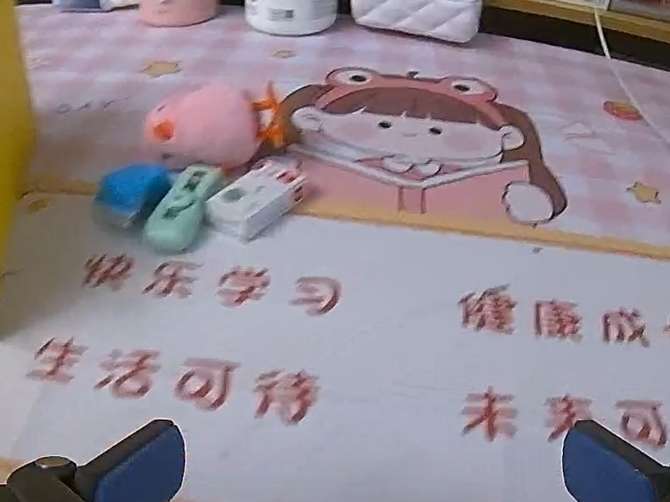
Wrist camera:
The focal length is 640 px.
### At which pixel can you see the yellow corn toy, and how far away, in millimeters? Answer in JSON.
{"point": null, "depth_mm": null}

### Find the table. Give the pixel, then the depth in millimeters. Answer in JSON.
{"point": [394, 256], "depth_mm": 347}

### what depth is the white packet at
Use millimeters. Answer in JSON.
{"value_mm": 350}

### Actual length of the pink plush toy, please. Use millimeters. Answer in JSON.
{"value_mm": 87}

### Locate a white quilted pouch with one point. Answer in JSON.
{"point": [415, 2]}

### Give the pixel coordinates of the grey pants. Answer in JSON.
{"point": null}

